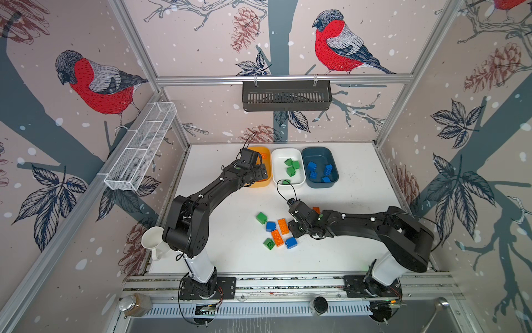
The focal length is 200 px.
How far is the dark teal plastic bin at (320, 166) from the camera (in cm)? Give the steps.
Opposite edges: (304, 169), (336, 163)
True size ~ 17.0 cm
Size in the image = sqrt((336 - 304)**2 + (169 - 163)**2) = 33 px
Depth = focal length * true size / size in the image = 200 * 17.0 / 33 = 103.0 cm
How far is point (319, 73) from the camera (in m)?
0.96
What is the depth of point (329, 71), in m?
0.96
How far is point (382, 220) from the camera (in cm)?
49.3
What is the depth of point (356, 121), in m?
1.16
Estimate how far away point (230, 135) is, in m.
1.24
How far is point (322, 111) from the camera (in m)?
1.12
